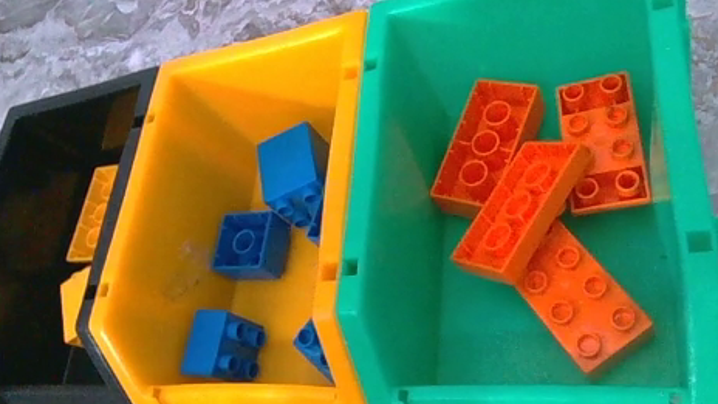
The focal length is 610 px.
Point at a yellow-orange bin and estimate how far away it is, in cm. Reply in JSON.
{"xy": [223, 99], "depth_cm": 31.6}
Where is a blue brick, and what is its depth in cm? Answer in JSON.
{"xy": [226, 342], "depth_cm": 28.5}
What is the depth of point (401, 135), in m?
0.253
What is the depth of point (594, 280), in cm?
23.4
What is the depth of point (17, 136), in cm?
35.2
